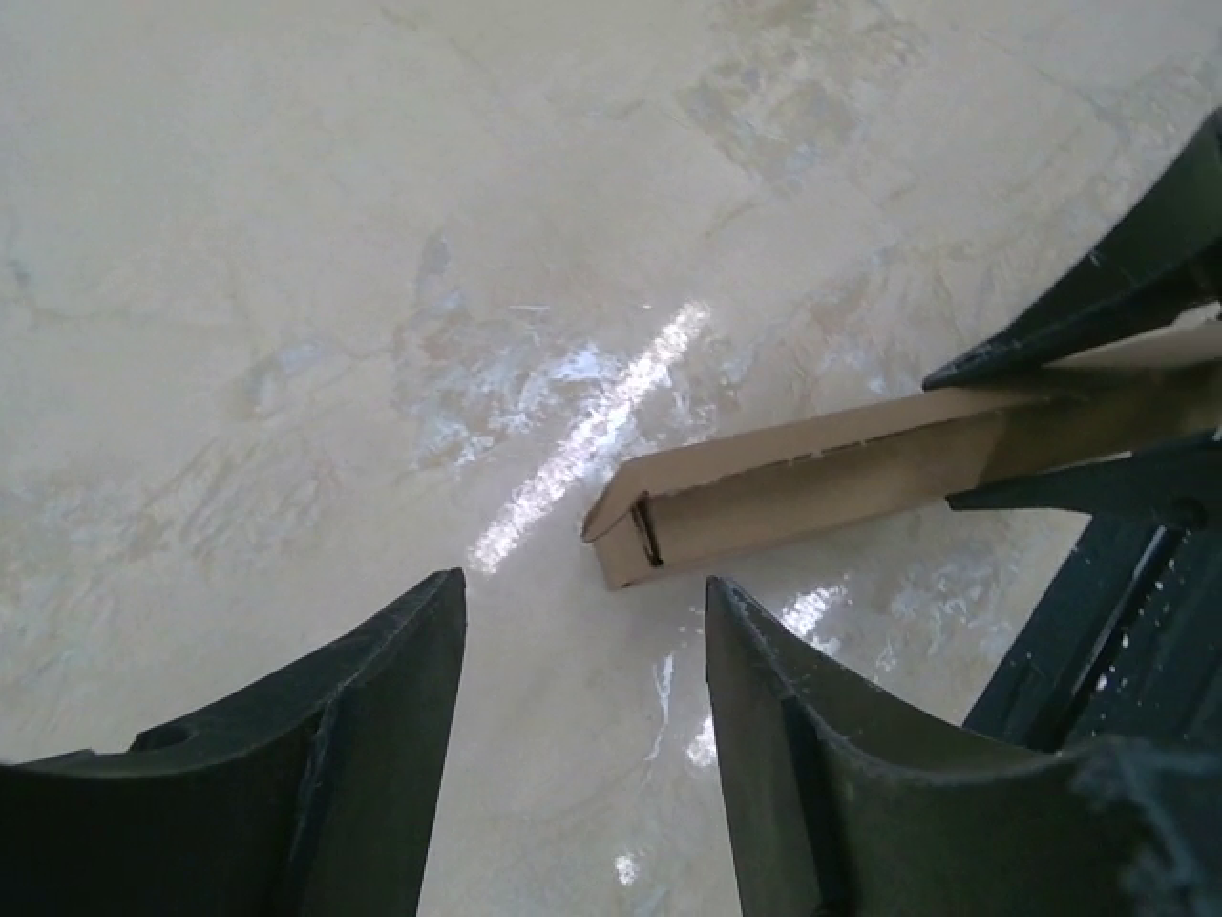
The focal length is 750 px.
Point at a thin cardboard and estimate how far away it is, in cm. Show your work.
Position in the image: (694, 505)
Edge pixels: (894, 402), (921, 502)
Apparent size = √((921 - 894)² + (502 - 402)²) = 104 px
Real size ≈ 3.0 cm
Distance = focal length × real size / apparent size = 750 × 3.0 / 104 = 21.6 cm
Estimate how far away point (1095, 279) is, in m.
0.18
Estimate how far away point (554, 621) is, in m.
0.33
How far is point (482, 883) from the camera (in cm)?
30.4
